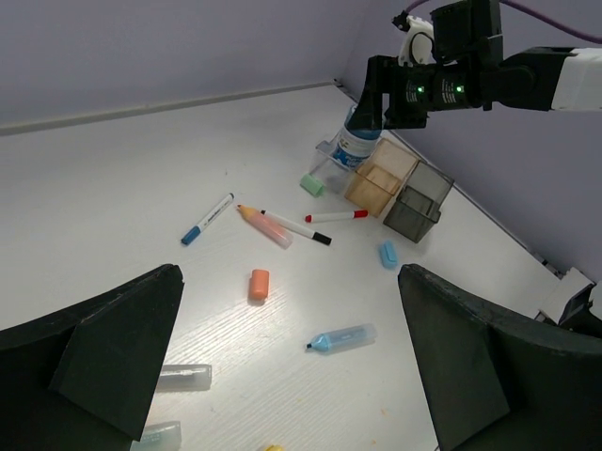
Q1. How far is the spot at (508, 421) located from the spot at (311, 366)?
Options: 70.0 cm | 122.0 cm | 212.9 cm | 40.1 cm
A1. 40.1 cm

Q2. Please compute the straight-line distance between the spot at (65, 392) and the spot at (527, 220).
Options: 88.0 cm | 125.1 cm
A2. 88.0 cm

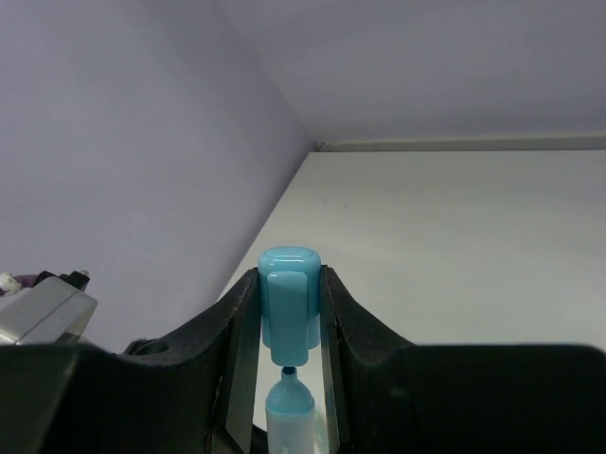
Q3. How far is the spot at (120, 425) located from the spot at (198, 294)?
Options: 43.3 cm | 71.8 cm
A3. 71.8 cm

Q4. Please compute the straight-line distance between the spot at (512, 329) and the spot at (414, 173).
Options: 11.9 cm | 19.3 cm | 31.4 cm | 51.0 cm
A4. 31.4 cm

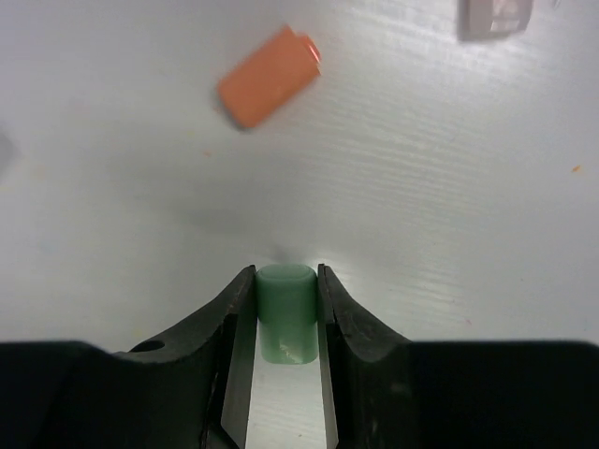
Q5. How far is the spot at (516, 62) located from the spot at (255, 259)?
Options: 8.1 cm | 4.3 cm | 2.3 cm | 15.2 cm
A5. 15.2 cm

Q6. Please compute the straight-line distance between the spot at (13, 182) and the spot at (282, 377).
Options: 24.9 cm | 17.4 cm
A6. 17.4 cm

